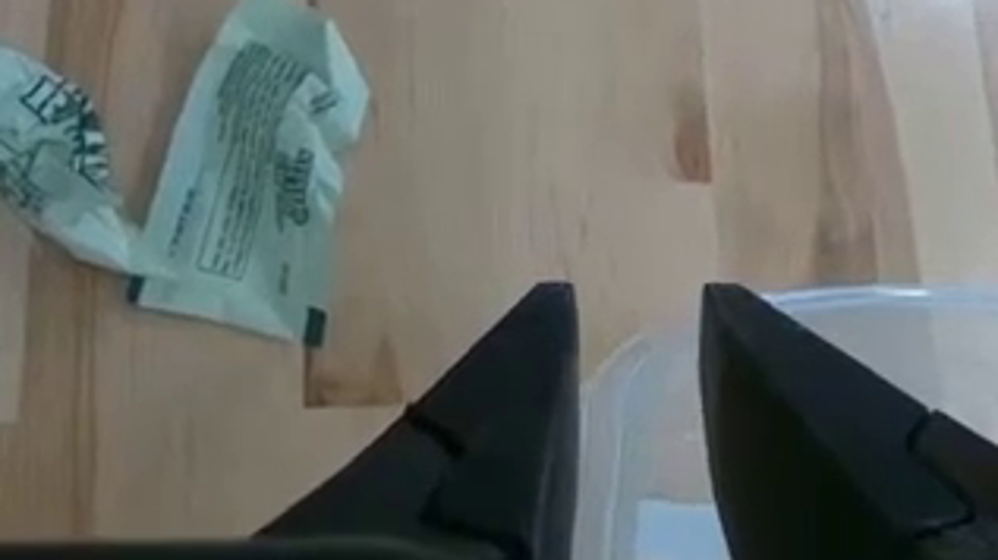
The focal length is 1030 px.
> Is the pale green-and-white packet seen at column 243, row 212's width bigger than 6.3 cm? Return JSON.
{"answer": false}
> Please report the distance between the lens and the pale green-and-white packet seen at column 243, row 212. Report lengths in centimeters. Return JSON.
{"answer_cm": 17.3}
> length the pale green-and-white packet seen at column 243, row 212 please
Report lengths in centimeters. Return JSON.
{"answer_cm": 5.7}
